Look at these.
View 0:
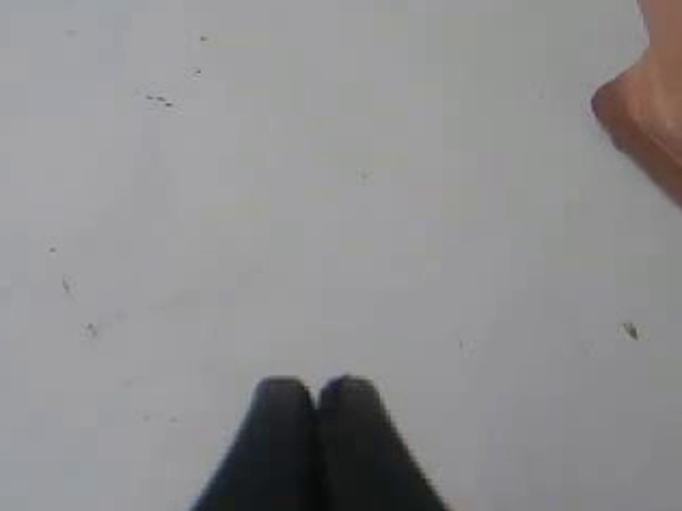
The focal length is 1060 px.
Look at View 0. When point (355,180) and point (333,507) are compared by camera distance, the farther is point (355,180).
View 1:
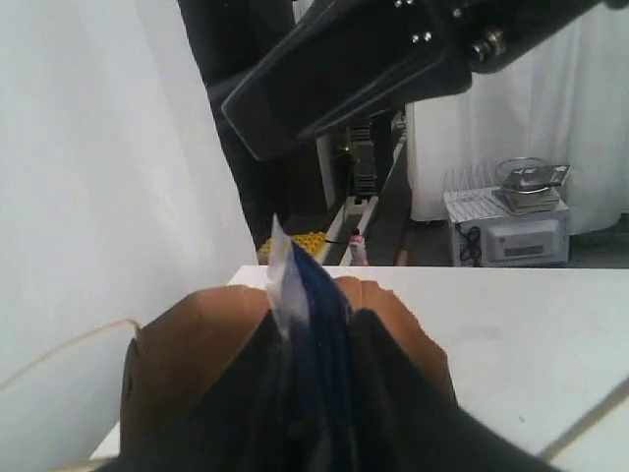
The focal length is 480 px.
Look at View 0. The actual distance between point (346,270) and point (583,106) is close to 0.093 meters.
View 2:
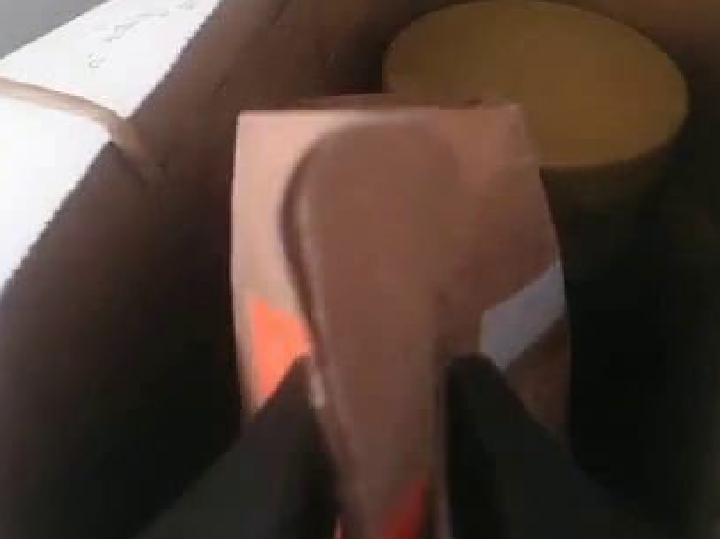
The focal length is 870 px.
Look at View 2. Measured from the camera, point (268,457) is 0.090 meters away.
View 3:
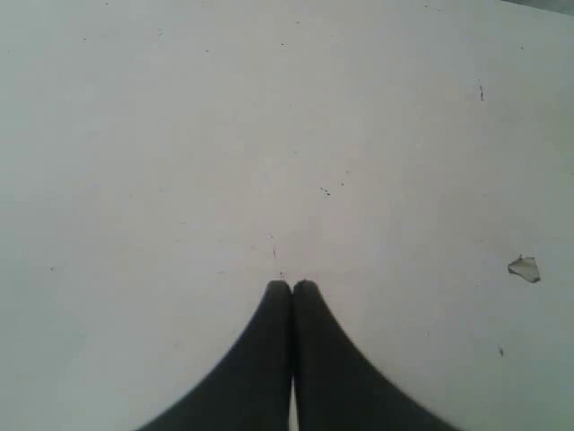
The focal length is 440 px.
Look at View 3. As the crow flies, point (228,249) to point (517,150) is 0.276 meters.
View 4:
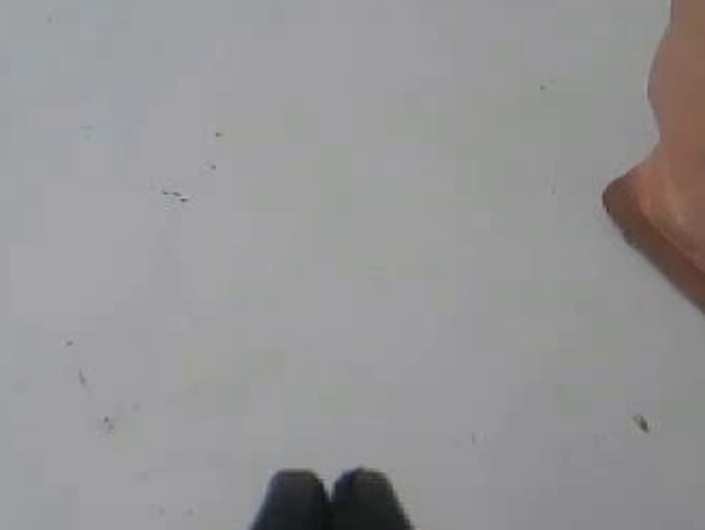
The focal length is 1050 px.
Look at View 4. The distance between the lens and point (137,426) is 0.263 meters.
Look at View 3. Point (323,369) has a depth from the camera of 0.075 meters.
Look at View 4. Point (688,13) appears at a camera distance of 0.266 meters.
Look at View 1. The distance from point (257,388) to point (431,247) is 1.916 meters.
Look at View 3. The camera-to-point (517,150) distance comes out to 0.393 meters.
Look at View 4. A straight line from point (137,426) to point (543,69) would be 0.189 meters long.
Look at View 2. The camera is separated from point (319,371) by 0.104 meters.
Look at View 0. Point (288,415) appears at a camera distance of 0.106 meters.
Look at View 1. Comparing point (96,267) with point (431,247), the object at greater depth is point (431,247).
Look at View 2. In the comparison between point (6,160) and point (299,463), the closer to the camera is point (299,463).
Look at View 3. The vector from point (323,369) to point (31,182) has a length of 0.284 meters.
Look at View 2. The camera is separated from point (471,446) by 0.101 meters.
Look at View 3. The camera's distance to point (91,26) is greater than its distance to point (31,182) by 0.157 meters.
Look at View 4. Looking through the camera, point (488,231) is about 0.310 meters away.
